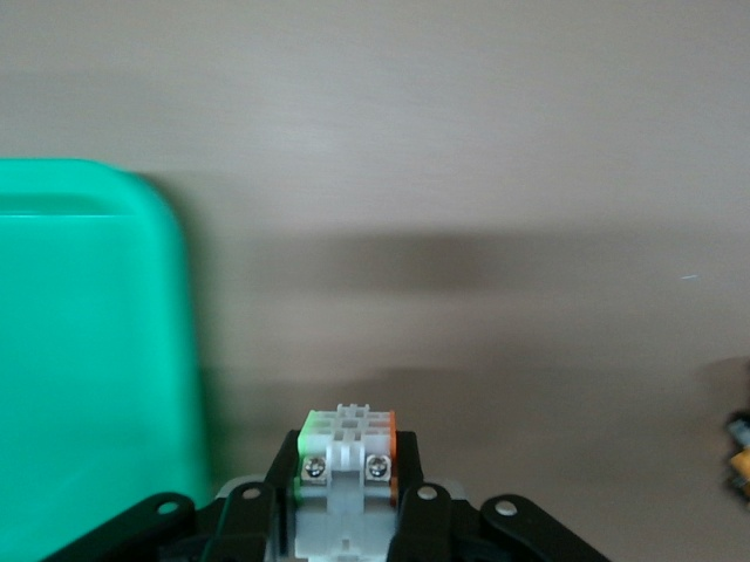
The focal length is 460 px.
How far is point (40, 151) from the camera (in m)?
0.210
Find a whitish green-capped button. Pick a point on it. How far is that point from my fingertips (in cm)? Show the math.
Where the fingertips would meet: at (350, 457), depth ≈ 16.4 cm
Whitish green-capped button: at (349, 436), depth ≈ 12.9 cm
Ahead = object depth - fingertip depth = 12.9 - 16.4 = -3.5 cm
Right of the fingertips ≈ 0.2 cm
Down from the fingertips ≈ -2.0 cm
Straight-line distance = sqrt(ahead^2 + right^2 + down^2) = sqrt((-3.5)^2 + 0.2^2 + (-2.0)^2) = 4.0 cm
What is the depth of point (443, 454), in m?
0.239
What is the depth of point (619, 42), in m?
0.191
